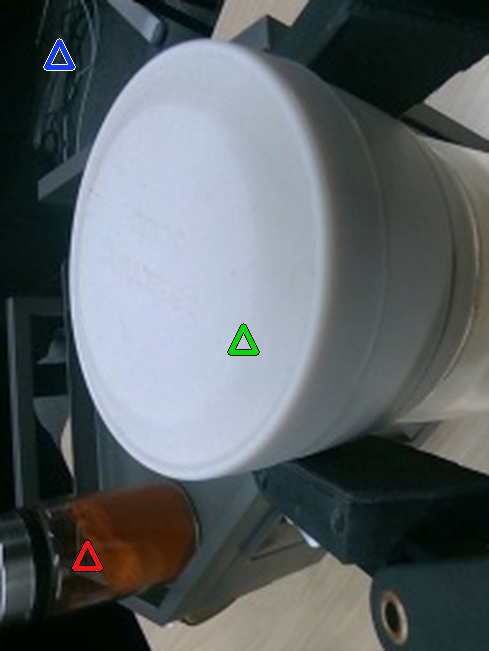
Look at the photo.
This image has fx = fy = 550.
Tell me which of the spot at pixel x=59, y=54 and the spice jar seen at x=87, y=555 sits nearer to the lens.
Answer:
I'd say the spice jar seen at x=87, y=555.
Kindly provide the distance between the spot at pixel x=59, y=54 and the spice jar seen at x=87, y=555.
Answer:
Around 264.2cm.
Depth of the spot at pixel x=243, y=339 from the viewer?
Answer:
Approximately 6.4cm.
